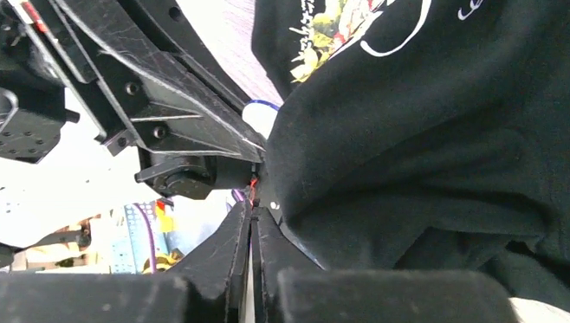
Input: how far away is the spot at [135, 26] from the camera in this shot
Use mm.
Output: 172mm
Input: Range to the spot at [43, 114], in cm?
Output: 26.2cm
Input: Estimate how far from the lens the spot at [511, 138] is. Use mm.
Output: 210mm
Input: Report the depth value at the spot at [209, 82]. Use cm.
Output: 17.9cm
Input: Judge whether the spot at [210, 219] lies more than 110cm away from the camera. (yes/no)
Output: no
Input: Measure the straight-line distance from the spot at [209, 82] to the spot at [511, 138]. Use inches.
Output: 6.4in
